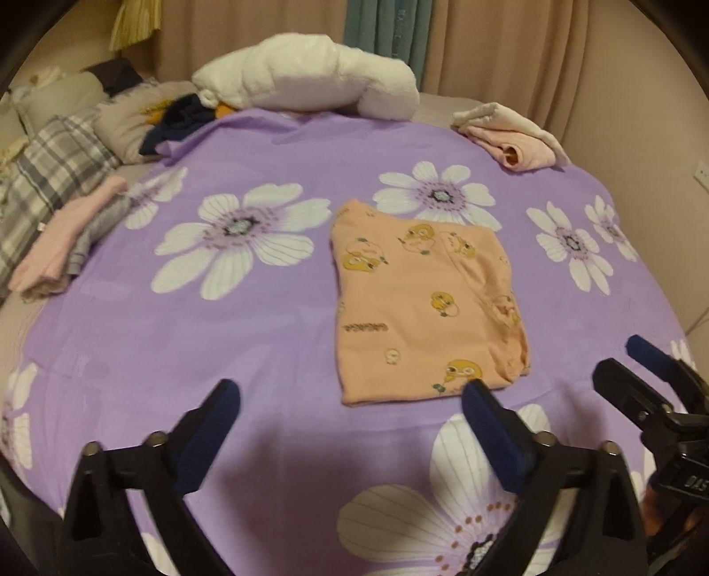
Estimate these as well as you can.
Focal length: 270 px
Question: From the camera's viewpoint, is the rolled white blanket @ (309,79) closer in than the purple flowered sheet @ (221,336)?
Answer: No.

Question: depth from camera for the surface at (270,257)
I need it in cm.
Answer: 30.7 cm.

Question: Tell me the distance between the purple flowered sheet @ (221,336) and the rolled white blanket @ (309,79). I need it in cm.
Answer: 50.7 cm.

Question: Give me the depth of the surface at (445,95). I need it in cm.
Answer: 99.1 cm.

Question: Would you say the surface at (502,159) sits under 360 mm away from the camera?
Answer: No.

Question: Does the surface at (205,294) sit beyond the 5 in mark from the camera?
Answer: Yes.

